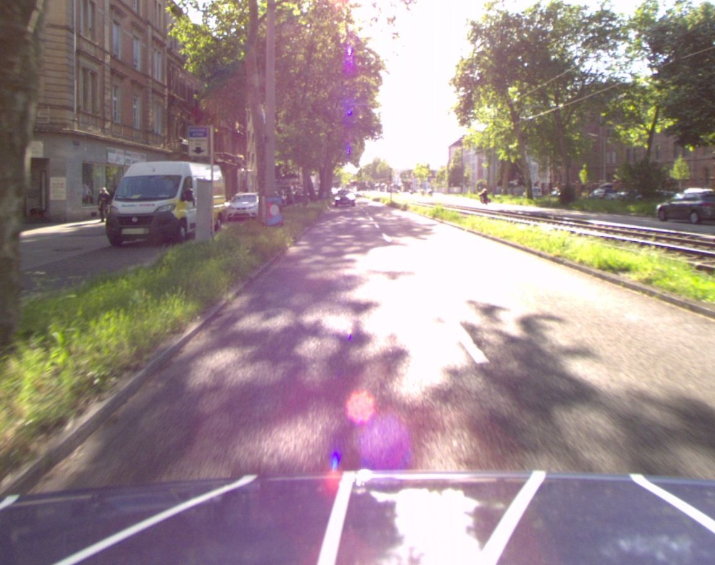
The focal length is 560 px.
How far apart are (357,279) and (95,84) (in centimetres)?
2373

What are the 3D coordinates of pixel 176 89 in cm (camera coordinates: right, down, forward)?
(-1378, -1458, 4046)

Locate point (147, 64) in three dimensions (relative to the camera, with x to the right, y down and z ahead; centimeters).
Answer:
(-1367, -1408, 3436)

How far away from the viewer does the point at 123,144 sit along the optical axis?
3069 cm

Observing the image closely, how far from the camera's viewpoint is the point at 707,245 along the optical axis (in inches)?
591

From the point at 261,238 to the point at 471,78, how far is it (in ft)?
142

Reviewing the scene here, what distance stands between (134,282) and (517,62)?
138 feet

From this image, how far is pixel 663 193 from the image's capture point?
40477 millimetres

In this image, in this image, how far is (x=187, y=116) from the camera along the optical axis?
44141mm

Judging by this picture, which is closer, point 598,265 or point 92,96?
point 598,265

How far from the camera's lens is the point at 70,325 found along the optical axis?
19.0 feet

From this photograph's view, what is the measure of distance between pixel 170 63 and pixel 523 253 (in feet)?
113

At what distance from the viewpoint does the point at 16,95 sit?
3.76 meters

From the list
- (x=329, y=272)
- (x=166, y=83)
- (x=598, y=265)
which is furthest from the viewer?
(x=166, y=83)

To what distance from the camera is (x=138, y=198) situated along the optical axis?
15322 millimetres

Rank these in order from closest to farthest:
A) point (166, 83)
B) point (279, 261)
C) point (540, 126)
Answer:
point (279, 261) < point (166, 83) < point (540, 126)

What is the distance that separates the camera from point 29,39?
398cm

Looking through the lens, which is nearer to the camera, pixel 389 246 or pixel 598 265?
pixel 598 265

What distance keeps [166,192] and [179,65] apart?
28.5 metres

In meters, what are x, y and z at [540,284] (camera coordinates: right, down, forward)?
(2.97, -0.01, 9.32)

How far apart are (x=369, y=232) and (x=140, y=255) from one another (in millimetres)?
8591

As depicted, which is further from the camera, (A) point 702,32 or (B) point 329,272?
(A) point 702,32

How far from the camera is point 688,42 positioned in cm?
3422
